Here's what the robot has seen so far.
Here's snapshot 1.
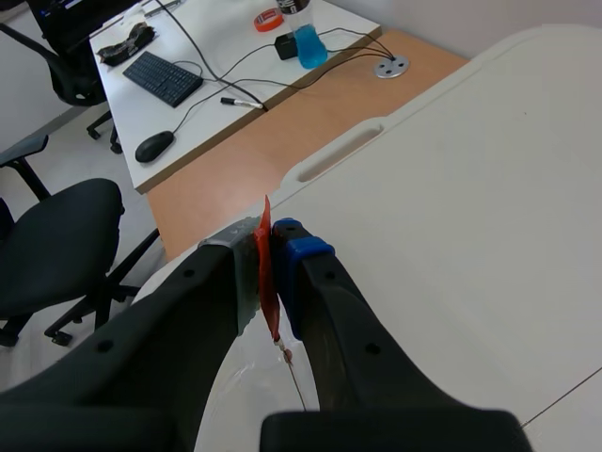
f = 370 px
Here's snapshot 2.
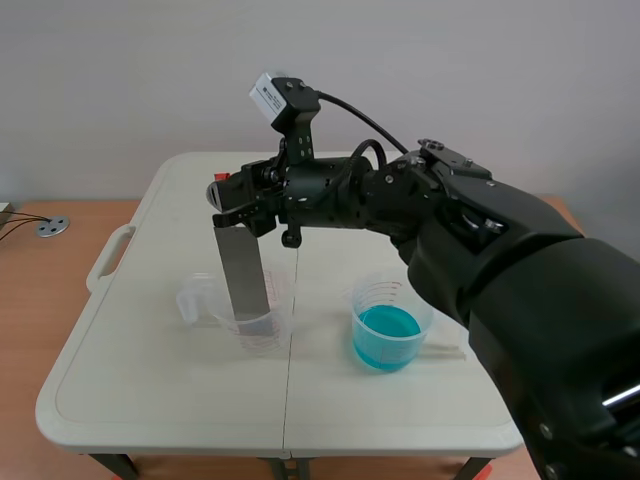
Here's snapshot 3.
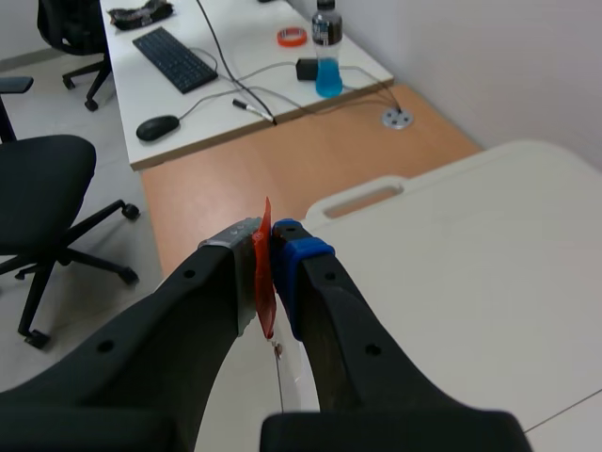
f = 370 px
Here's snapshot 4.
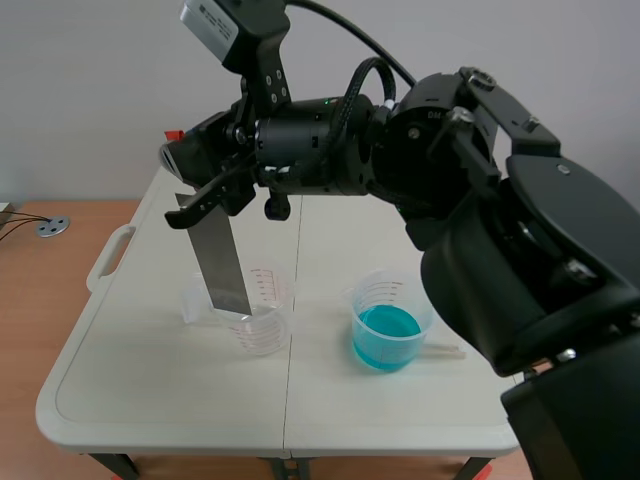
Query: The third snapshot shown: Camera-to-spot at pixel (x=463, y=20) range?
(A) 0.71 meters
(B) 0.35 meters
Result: A
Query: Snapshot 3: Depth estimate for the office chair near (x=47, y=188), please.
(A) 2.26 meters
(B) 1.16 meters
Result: B
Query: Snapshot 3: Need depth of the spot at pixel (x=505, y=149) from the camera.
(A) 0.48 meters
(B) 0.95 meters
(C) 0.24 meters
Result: A
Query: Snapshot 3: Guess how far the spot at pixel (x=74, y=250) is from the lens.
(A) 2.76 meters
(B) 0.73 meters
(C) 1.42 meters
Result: C
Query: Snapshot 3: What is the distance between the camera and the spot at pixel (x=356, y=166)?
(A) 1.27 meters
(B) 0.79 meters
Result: B
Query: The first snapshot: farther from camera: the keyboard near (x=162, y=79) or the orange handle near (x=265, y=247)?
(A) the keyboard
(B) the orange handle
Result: A
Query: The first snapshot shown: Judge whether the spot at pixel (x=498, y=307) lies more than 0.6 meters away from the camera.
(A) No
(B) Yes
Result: A
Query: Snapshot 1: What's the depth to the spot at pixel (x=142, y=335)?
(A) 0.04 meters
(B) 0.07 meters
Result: B
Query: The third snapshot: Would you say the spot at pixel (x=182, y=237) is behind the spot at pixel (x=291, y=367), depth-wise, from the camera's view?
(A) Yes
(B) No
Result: A
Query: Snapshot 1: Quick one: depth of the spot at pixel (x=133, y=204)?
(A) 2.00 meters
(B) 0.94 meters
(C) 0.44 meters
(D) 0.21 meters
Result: A
